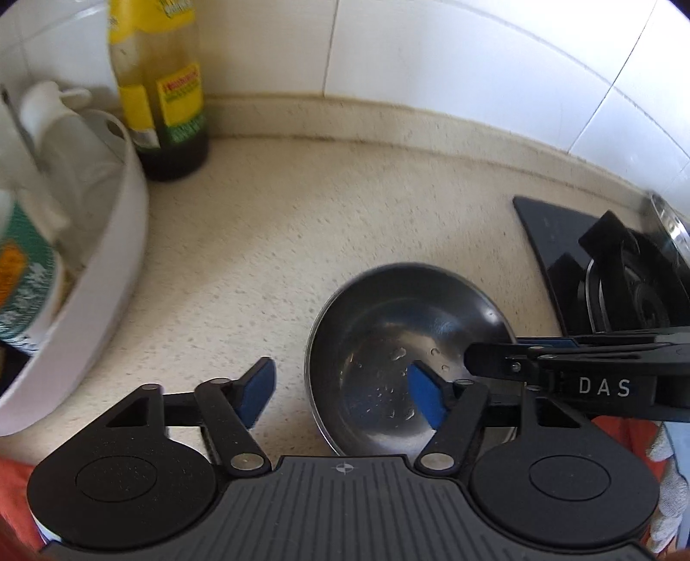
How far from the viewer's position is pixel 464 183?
301 millimetres

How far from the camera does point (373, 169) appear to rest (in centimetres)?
28.5

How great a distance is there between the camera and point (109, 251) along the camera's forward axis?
148mm

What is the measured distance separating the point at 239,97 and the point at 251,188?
0.324ft

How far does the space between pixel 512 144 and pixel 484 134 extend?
0.140 ft

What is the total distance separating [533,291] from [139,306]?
312mm

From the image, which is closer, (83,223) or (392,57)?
(83,223)

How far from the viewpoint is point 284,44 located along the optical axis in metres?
0.214

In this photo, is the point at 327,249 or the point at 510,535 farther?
the point at 327,249

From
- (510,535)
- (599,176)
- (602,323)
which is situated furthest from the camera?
(599,176)

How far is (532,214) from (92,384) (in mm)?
412

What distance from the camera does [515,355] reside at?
0.113 meters

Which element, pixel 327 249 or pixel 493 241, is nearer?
pixel 327 249

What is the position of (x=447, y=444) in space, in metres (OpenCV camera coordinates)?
(0.023, 0.033, 0.062)

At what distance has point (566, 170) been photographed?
333 mm

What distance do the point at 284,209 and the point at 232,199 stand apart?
45 millimetres

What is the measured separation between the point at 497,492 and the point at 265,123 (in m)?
0.319

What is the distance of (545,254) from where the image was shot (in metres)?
0.266

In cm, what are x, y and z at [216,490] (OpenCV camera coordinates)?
(-2.4, 3.7, 4.9)

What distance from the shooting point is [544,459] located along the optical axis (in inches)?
2.01

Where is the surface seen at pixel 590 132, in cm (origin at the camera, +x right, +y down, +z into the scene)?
(32.0, -20.7, 28.7)

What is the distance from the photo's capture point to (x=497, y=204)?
29.6 cm

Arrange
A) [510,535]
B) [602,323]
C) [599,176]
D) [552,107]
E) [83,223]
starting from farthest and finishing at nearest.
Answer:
[599,176]
[552,107]
[602,323]
[83,223]
[510,535]
